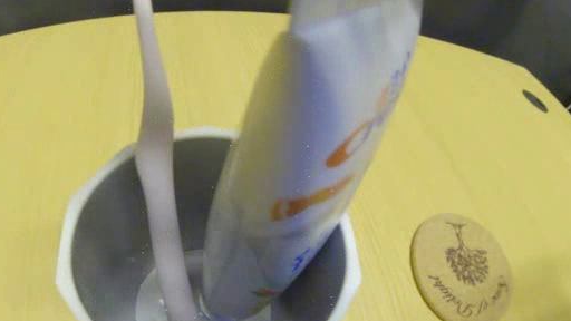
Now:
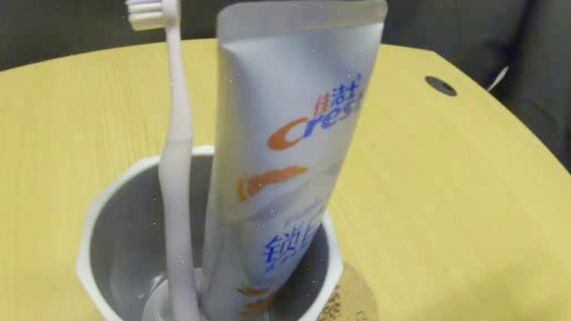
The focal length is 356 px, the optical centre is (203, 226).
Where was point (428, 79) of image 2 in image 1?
[524, 93]
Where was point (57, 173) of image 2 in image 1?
[239, 116]
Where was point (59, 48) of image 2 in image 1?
[194, 3]
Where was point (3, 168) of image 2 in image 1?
[175, 103]
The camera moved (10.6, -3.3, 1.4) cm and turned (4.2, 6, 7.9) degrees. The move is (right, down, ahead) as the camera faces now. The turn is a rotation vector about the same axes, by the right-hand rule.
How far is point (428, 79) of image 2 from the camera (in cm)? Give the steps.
Match in image 1: (524, 93)
Lens distortion: too large to triangulate
Estimated depth: about 40.1 cm
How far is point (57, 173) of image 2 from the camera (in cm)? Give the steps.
Match in image 1: (239, 116)
Lens distortion: too large to triangulate
Estimated depth: about 27.0 cm
